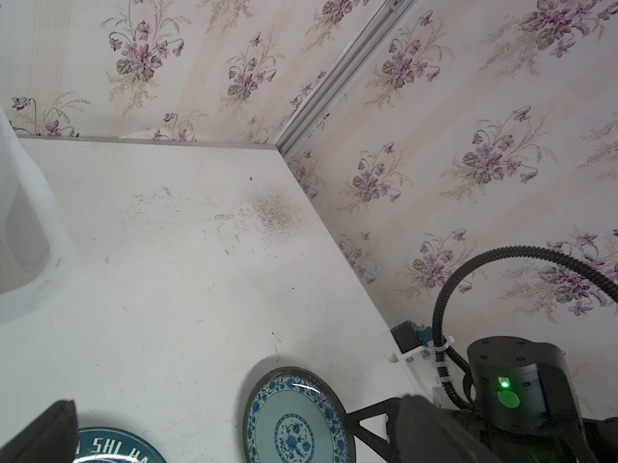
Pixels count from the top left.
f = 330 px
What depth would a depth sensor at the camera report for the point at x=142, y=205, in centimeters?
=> 44.2
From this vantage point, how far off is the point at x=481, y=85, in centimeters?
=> 65.1
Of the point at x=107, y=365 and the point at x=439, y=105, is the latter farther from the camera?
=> yep
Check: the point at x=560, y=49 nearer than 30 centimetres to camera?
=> nope
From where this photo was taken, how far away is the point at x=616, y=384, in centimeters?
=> 62.7
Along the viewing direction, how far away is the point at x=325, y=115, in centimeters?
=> 80.7
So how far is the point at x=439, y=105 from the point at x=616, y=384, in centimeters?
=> 50.3
